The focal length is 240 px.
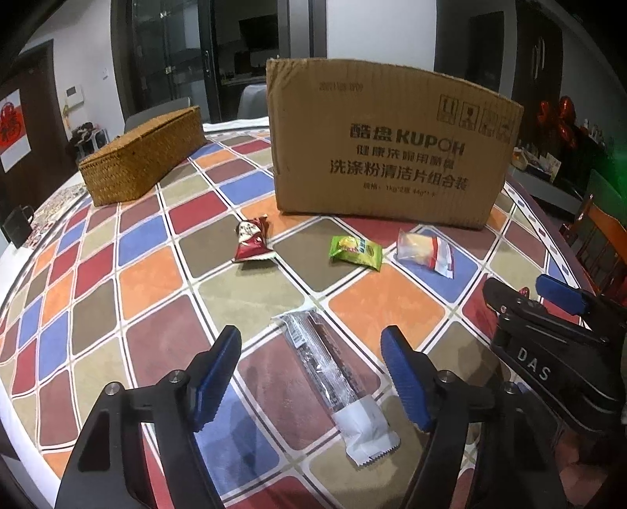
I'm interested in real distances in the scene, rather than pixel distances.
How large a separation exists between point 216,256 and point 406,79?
21.7 centimetres

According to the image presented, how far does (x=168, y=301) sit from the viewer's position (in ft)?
0.560

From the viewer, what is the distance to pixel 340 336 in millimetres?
152

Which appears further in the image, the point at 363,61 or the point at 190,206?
the point at 190,206

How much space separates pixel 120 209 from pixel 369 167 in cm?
36.2

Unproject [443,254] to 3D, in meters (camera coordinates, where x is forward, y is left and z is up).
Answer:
(0.192, -0.118, 0.011)

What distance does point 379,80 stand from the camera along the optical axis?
0.437ft

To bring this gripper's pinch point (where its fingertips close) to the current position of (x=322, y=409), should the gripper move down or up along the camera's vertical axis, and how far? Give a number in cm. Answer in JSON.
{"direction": "down", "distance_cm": 4.6}

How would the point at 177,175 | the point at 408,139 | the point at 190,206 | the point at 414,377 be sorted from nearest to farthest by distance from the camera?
the point at 414,377 < the point at 408,139 < the point at 190,206 < the point at 177,175

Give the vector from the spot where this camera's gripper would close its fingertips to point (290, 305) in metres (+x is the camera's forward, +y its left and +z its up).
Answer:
(0.038, 0.014, 0.007)

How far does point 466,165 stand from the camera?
0.561 feet

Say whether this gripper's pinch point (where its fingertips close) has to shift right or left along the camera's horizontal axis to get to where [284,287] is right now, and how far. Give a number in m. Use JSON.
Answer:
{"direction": "left", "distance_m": 0.019}

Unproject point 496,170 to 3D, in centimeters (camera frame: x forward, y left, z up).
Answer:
(16.5, -17.7, 9.1)

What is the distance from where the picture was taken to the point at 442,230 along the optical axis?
22.5 centimetres

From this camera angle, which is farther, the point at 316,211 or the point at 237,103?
the point at 237,103

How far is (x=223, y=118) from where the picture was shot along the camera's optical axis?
4.480 ft

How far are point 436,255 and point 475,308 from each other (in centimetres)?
5.6

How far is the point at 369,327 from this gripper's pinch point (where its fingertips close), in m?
0.047

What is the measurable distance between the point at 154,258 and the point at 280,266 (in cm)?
13.2

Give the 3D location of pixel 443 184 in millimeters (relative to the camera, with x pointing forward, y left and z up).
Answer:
(190, -123, 76)

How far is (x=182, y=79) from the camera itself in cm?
198.0

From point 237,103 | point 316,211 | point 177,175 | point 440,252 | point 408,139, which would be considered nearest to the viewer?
point 408,139

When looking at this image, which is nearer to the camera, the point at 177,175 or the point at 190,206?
the point at 190,206

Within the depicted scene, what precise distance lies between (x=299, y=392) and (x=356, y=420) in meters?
0.039

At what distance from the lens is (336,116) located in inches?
6.33

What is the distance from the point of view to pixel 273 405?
0.397ft

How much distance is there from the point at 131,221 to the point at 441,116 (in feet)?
1.213
